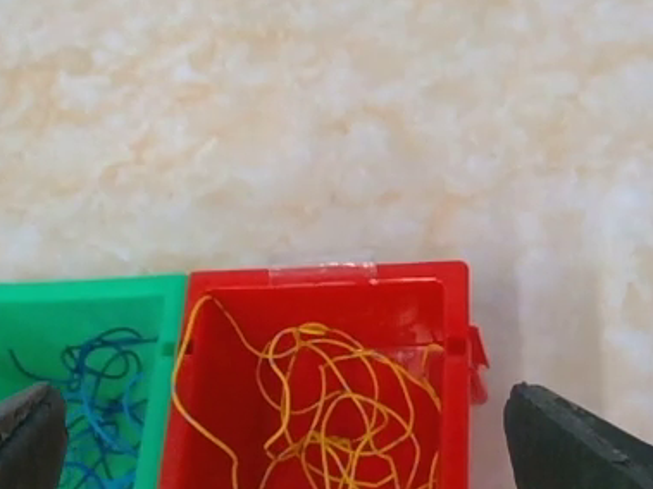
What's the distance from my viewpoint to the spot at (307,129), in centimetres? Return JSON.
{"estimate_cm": 43.8}
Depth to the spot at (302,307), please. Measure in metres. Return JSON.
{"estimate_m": 0.319}
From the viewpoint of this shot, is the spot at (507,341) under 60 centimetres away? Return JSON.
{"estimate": true}
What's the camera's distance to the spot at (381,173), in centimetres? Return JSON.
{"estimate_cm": 41.0}
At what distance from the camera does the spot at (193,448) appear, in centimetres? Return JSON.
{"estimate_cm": 30.6}
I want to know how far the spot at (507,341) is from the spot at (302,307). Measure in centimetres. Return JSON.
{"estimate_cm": 10.2}
